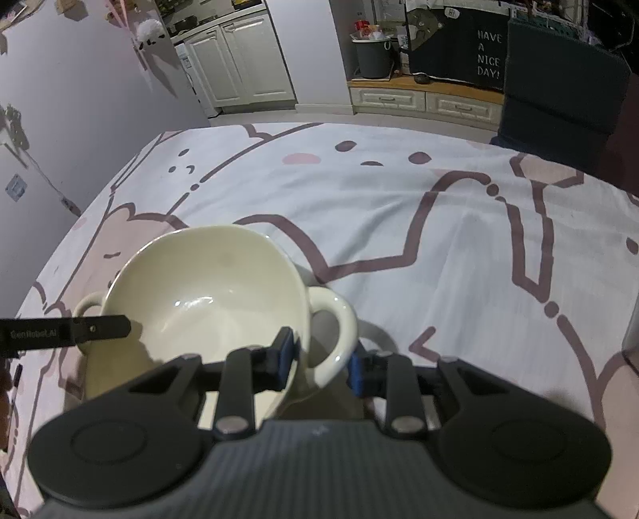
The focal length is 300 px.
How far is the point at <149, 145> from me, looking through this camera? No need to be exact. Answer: Approximately 0.5 m.
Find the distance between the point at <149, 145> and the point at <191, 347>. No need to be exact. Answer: I'd say 0.5 m.
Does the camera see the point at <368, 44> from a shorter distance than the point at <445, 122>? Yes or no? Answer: Yes.
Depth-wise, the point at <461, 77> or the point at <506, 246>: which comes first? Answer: Closer: the point at <506, 246>
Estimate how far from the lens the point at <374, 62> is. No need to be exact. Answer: The camera is 1.5 m from the point at <374, 62>.
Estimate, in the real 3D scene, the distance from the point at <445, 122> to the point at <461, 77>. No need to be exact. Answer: approx 0.3 m
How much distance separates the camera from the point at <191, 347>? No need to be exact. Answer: I'd estimate 0.2 m.
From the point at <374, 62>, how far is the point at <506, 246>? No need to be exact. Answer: Straight line: 1.8 m.
